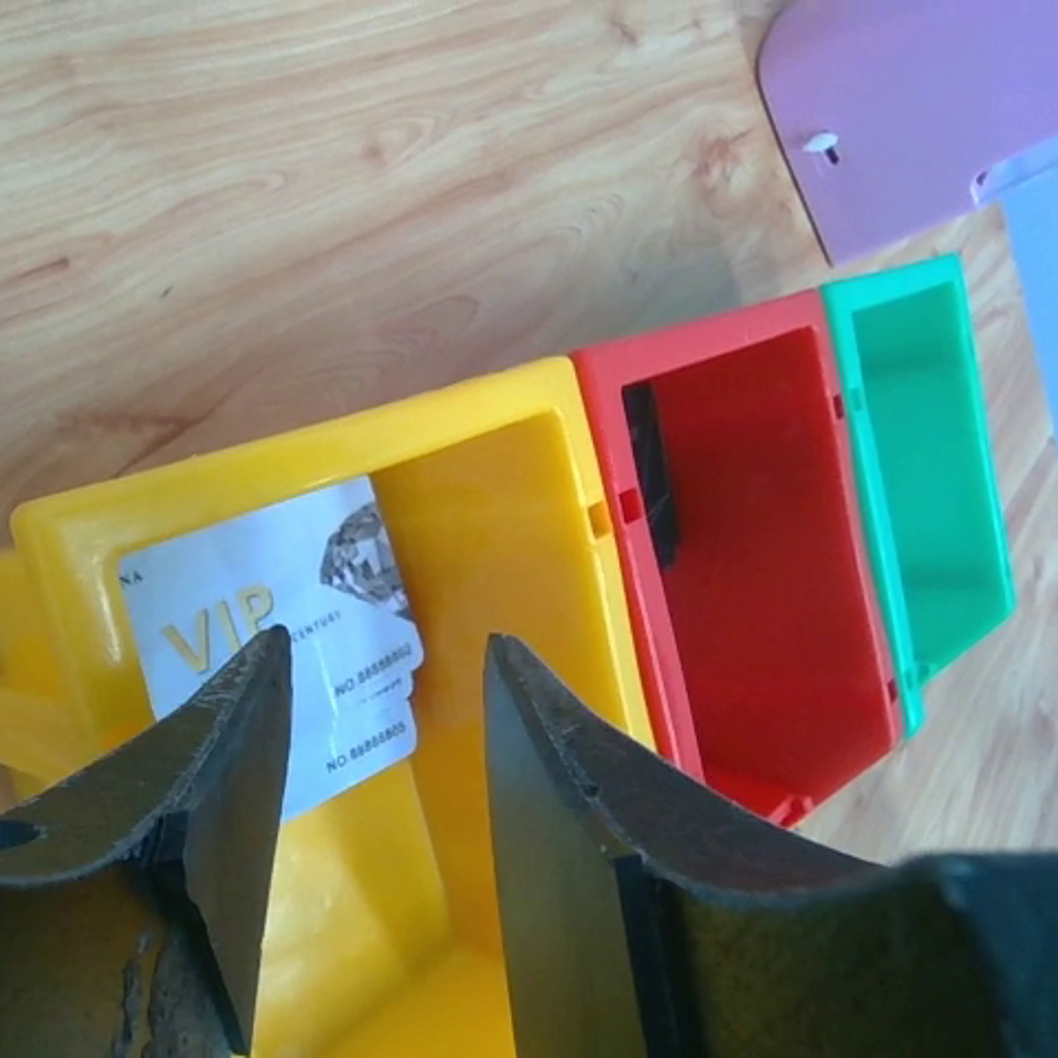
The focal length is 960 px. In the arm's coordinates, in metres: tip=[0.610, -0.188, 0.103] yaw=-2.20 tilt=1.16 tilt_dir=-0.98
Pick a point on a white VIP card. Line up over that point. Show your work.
White VIP card: pixel (289, 567)
Spot straight below the gripper: (150, 655)
Gap right in the image ≈ 0.019 m
Gap up in the image ≈ 0.019 m
Image right, in the arm's axes = (cos(yaw), sin(yaw)) = (cos(-2.20), sin(-2.20)) = (-0.589, -0.808)
Image up, in the arm's axes = (-sin(yaw), cos(yaw)) = (0.808, -0.589)
Move = gap right × image right + gap up × image up = 0.019 × (-0.589, -0.808) + 0.019 × (0.808, -0.589) = (0.004, -0.027) m
Goal = tip + move = (0.610, -0.188) + (0.004, -0.027) = (0.614, -0.215) m
Distance to move = √(0.004² + (-0.027)²) = 0.027 m
Lined up before the move (within 0.02 m)? 0.027 ≥ 0.02, so no
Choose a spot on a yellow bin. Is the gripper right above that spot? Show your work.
Yellow bin: pixel (380, 957)
Spot straight below the gripper: (150, 655)
Gap right in the image ≈ 0.070 m
Gap up in the image ≈ -0.078 m
Image right, in the arm's axes = (cos(yaw), sin(yaw)) = (cos(-2.20), sin(-2.20)) = (-0.589, -0.808)
Image up, in the arm's axes = (-sin(yaw), cos(yaw)) = (0.808, -0.589)
Move = gap right × image right + gap up × image up = 0.070 × (-0.589, -0.808) + (-0.078) × (0.808, -0.589) = (-0.104, -0.011) m
Goal = tip + move = (0.610, -0.188) + (-0.104, -0.011) = (0.506, -0.199) m
Distance to move = √((-0.104)² + (-0.011)²) = 0.105 m
Lined up (within 0.02 m)? 0.105 ≥ 0.02, so no
